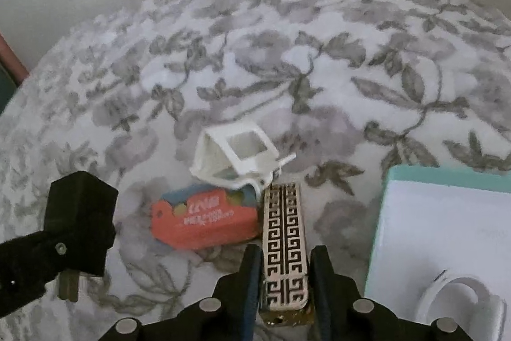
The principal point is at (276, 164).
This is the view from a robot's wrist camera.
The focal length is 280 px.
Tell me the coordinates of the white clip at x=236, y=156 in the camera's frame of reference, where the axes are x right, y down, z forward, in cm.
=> (-2.5, -1.3, 14.8)
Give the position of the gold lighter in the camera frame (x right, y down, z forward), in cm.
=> (0.1, 4.4, 10.1)
